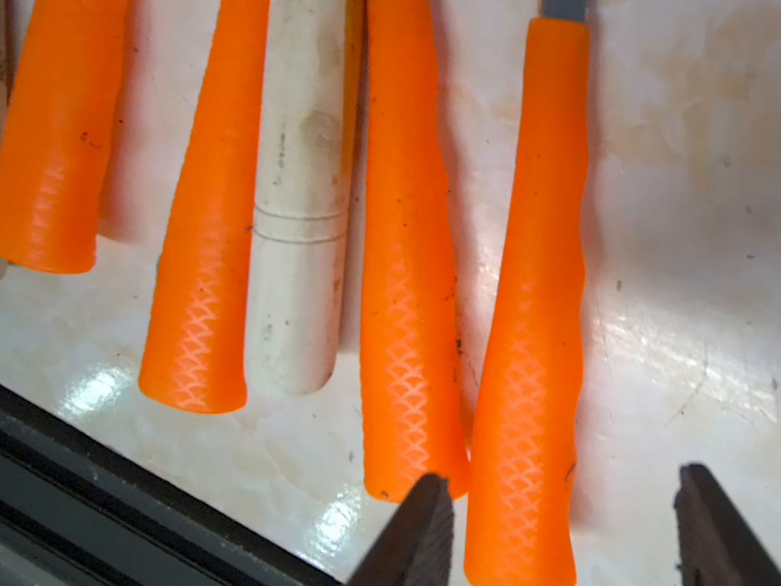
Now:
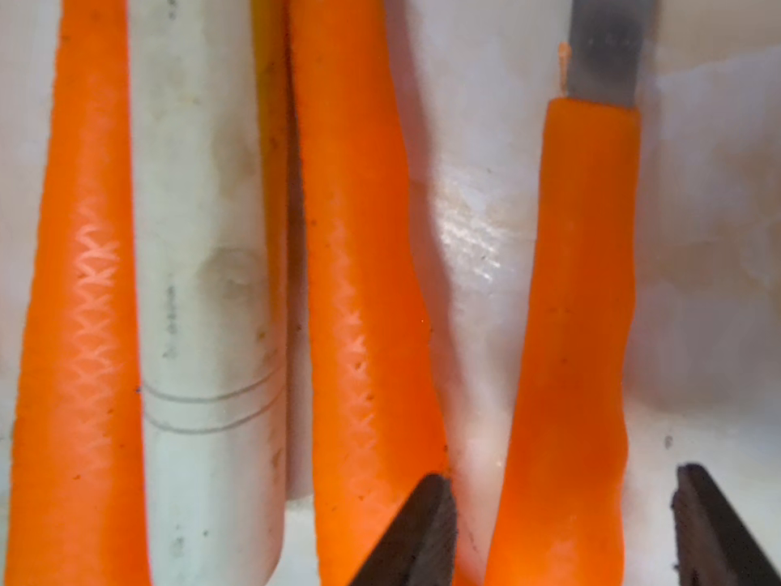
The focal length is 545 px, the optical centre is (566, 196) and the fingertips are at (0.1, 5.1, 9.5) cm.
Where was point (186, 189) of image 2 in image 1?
[299, 67]
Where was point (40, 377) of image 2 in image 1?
[184, 214]
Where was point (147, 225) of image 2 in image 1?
[271, 93]
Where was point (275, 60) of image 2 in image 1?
out of view
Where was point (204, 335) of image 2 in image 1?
[300, 170]
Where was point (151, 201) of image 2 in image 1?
[276, 76]
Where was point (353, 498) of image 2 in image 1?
[389, 303]
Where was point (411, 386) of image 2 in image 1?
[432, 222]
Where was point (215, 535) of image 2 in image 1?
[294, 325]
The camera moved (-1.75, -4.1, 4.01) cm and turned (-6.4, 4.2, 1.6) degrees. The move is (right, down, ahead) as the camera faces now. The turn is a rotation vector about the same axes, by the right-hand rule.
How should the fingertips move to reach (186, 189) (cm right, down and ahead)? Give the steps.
Same point in image 1: (299, 67)
Lens distortion: small, but non-square pixels can throw off triangulation
Estimated depth: about 8.8 cm
Right of the camera = (x - centre x) * depth / focal length = (186 - 566) * 8.8 / 545 = -6.1 cm
Down from the camera = (y - centre y) * depth / focal length = (189 - 196) * 8.8 / 545 = -0.1 cm
From the fingertips = (right, down, depth) - fingertips = (-6.1, -0.1, 8.8) - (0.1, 5.1, 9.5) = (-6.2, -5.2, -0.7) cm
Is that point where the fingertips would close? no
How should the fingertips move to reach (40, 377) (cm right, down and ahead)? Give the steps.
Same point in image 1: (184, 214)
Lens distortion: small
Without the rotation = (184, 214) rotated by (6.4, -4.2, -1.6) degrees = (120, 164)
Parallax in y = 164 - 377 = -213 px
Pixels from centre = 164 - 196 = -32 px
Depth = (focal length * move down - pixels from centre * move ahead) / parallax = (545 * (-4.1) - (-32) * 4.01) / (-213) = (-2234.5 - (-128.32)) / (-213) = -2106.18 / (-213) = 9.9 cm
Right of the camera: about -9.5 cm
Down from the camera: about 3.1 cm
From the fingertips = (right, down, depth) - fingertips = (-9.5, 3.1, 9.9) - (0.1, 5.1, 9.5) = (-9.6, -2.0, 0.4) cm
Is that point where the fingertips would close? no
